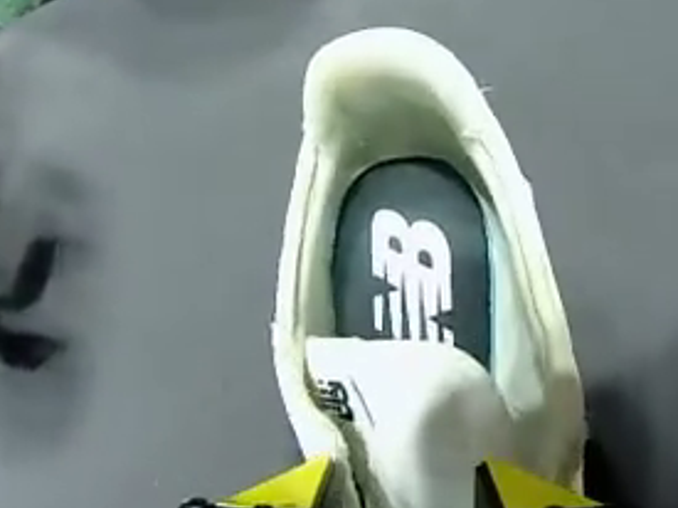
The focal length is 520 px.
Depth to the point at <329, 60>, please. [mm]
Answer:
134
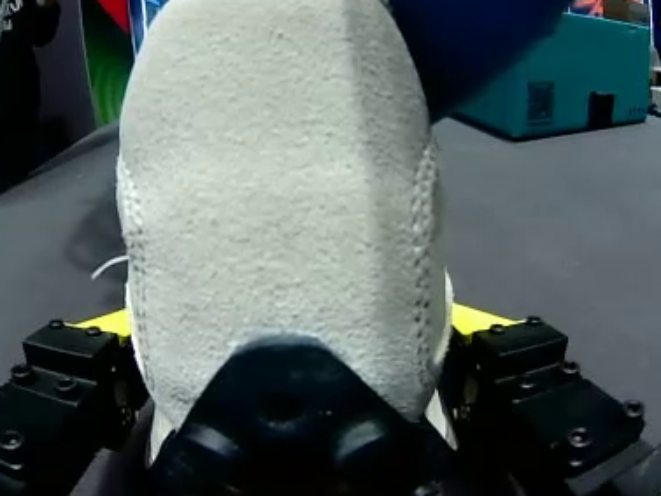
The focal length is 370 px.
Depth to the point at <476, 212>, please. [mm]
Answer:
232
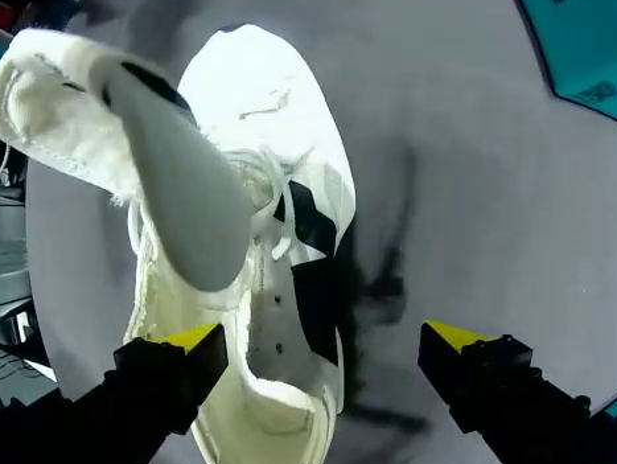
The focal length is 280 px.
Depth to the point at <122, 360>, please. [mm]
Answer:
65
